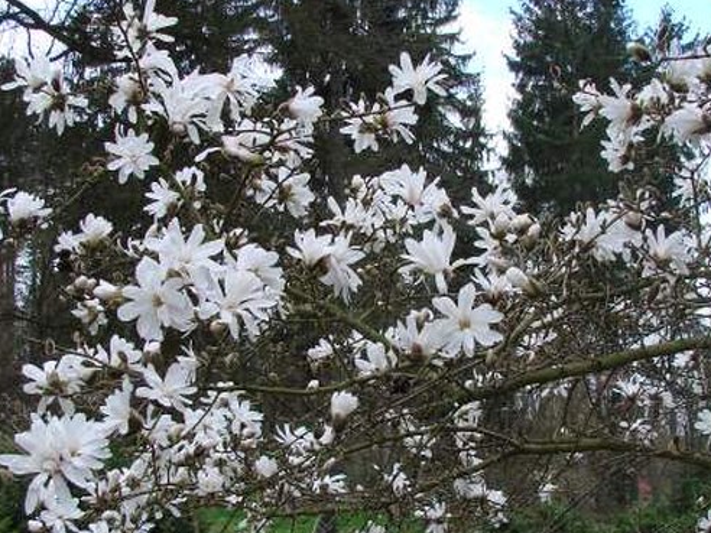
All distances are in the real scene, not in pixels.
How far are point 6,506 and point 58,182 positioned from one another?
404cm

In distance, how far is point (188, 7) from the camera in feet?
29.9

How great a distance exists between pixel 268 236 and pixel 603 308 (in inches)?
33.4

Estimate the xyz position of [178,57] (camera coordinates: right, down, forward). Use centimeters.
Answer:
(-161, -191, 914)

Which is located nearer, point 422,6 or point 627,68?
point 627,68

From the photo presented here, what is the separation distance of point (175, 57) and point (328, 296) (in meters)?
7.31

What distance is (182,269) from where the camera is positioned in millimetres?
1459

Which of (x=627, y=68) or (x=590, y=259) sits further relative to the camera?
(x=627, y=68)

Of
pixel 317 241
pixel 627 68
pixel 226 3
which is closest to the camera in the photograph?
pixel 317 241

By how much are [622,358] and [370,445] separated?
597 millimetres

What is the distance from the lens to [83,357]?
173cm

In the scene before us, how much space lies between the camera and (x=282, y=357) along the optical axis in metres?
2.70

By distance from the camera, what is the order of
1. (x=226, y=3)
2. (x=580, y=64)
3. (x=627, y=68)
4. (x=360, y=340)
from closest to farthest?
(x=360, y=340), (x=226, y=3), (x=627, y=68), (x=580, y=64)

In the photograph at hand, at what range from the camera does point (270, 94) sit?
10.5 feet

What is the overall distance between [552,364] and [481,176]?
49.9 feet

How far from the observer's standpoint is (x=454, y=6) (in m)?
17.9

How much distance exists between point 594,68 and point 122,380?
1276 centimetres

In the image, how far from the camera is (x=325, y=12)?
9.75 metres

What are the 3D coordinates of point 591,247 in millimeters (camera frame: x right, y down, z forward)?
(511, -41, 2163)

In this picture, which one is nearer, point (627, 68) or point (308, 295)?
point (308, 295)

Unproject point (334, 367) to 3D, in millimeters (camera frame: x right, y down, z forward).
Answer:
(-60, 288, 2856)

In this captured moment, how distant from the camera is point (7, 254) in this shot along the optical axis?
96.2 inches

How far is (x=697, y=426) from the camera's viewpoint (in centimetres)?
324
